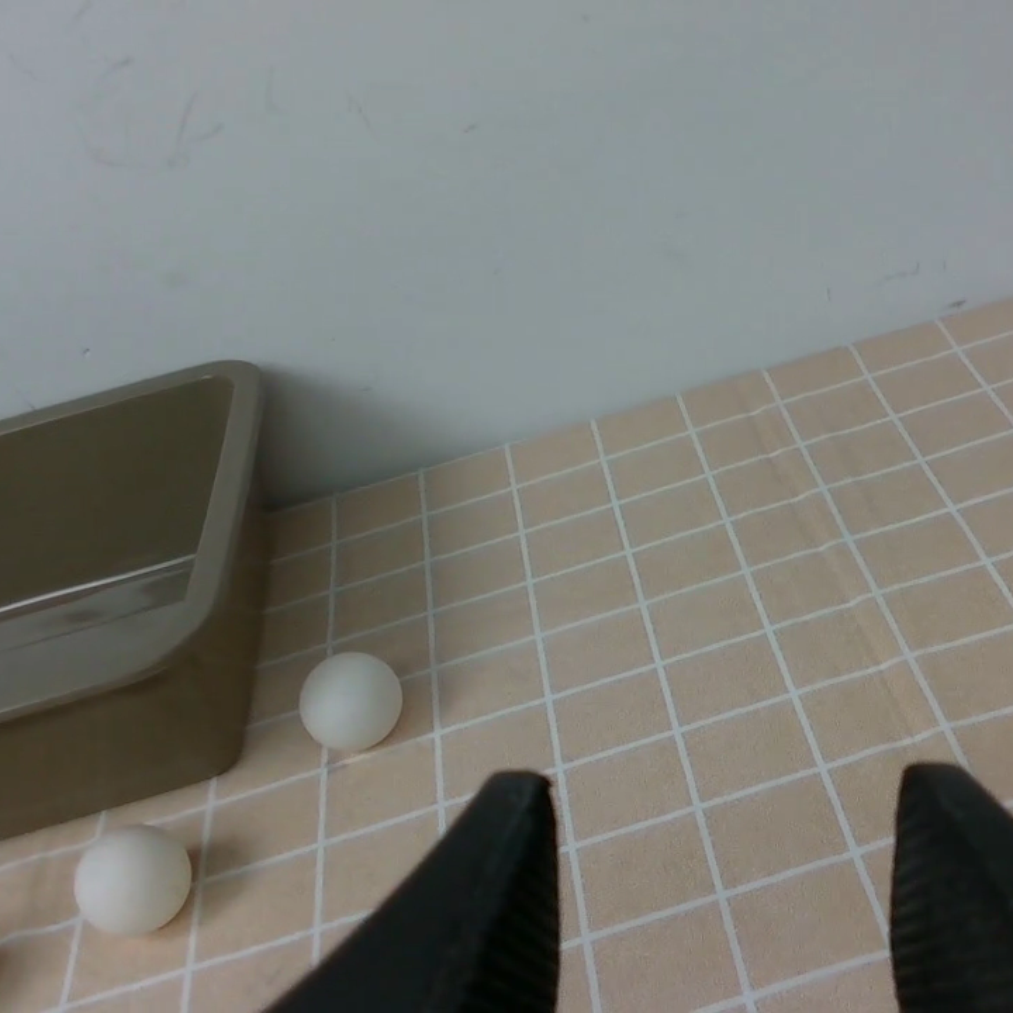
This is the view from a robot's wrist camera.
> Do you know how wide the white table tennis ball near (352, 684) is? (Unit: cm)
3.9
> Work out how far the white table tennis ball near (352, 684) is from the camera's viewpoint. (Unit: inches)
20.1
